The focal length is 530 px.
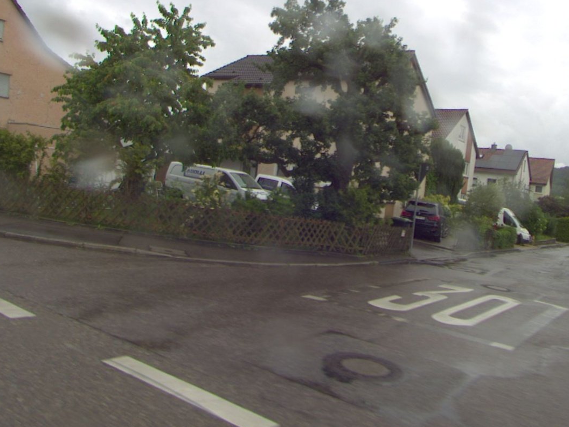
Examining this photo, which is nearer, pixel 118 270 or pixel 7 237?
pixel 118 270

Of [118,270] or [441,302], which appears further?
[441,302]

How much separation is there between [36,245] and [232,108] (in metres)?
5.75

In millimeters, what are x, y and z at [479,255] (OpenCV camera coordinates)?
(8705, 1815, 23551)

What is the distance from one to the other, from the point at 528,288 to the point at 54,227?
449 inches

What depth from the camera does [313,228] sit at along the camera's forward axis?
14.7 meters

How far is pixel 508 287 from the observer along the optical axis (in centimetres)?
1279

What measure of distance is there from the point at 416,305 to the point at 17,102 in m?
25.9

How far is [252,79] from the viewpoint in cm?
2888

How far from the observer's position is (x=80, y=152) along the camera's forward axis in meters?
12.4

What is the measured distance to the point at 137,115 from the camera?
14.0 meters

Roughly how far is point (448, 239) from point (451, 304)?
1885cm

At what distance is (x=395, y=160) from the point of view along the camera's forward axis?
672 inches

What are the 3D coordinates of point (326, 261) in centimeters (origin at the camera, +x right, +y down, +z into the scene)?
(107, 114, 1327)

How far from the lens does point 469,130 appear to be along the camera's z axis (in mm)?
46219

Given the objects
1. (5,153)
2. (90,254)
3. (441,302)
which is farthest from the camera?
(5,153)

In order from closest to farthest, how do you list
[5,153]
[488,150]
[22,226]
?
[22,226] < [5,153] < [488,150]

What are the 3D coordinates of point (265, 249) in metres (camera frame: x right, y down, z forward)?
(-0.47, 0.86, 13.24)

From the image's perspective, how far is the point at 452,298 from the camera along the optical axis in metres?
9.86

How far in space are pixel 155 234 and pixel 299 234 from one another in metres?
3.75

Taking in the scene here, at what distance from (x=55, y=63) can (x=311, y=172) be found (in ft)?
65.4

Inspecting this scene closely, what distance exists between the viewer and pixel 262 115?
14.2 m
